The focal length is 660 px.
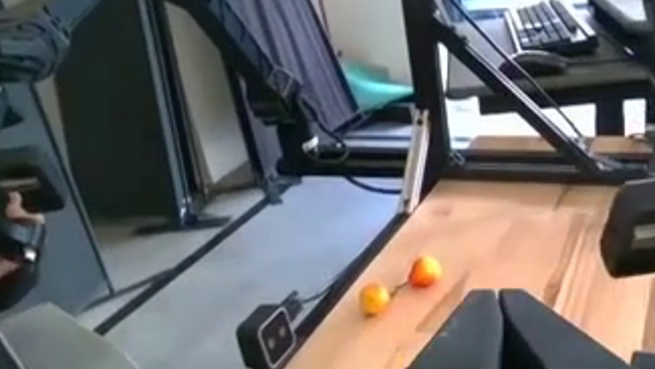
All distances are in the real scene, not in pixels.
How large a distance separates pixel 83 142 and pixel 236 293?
4.052 ft

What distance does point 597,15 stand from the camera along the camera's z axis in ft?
4.233

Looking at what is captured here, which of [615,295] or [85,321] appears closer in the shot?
[615,295]

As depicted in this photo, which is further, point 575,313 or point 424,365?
point 575,313

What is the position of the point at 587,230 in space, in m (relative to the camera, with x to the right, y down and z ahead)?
(0.310, 0.055, 0.737)

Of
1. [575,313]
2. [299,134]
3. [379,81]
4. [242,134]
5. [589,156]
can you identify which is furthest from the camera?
[379,81]

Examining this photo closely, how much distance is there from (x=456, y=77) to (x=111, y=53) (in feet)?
7.463

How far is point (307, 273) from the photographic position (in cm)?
248.7

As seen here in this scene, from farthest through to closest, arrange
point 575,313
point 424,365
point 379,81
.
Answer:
point 379,81, point 575,313, point 424,365

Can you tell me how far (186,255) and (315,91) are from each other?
3.918 feet

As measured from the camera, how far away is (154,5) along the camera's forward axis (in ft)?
9.829

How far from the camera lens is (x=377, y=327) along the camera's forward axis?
655 mm

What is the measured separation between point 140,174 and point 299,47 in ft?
3.374

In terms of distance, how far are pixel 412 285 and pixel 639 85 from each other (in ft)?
2.112

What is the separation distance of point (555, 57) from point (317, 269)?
154.1 cm

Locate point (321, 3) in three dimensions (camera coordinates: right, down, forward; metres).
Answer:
(-0.020, -1.093, 4.008)

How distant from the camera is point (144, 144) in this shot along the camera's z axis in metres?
3.112

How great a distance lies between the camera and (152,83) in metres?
3.007

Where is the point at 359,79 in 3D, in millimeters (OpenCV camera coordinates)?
(210, -636, 3992)

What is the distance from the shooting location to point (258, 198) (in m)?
3.281

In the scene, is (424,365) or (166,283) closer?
(424,365)

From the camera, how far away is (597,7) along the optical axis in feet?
4.210

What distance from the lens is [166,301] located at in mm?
2509
